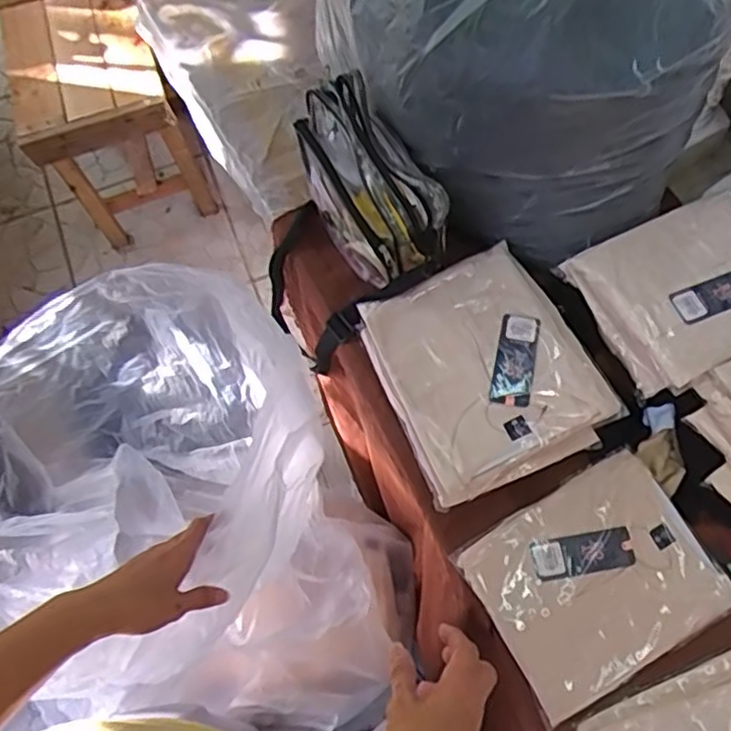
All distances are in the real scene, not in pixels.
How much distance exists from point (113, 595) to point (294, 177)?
0.65 metres

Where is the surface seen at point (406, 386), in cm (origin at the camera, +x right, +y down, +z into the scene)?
(5.0, 2.6, 80.9)

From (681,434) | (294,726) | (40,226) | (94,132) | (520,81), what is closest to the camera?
(520,81)

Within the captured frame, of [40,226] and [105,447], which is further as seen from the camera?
[40,226]

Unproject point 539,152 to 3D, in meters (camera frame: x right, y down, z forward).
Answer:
(0.205, -0.250, 0.772)

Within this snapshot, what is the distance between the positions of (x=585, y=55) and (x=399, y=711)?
2.116 feet

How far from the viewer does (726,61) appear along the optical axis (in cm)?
85.2

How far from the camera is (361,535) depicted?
113.1cm

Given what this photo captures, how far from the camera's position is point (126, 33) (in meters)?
1.38

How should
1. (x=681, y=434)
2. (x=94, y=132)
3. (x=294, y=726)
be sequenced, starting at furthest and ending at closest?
(x=94, y=132), (x=294, y=726), (x=681, y=434)

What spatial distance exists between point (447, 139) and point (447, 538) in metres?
0.47

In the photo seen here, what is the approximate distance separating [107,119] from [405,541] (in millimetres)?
985

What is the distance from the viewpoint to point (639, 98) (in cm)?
70.9

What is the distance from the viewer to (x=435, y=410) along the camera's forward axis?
0.79 meters

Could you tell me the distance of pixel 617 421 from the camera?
77.8 cm

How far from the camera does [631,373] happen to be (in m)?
0.81

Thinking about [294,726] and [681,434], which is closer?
[681,434]

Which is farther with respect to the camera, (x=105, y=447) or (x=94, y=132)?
(x=94, y=132)

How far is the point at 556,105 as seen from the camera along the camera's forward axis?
0.72m

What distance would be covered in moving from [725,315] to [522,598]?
0.42 meters

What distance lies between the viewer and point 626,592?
29.24 inches

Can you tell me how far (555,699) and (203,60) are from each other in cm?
103.7

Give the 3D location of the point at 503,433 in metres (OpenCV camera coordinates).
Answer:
(0.159, 0.078, 0.754)
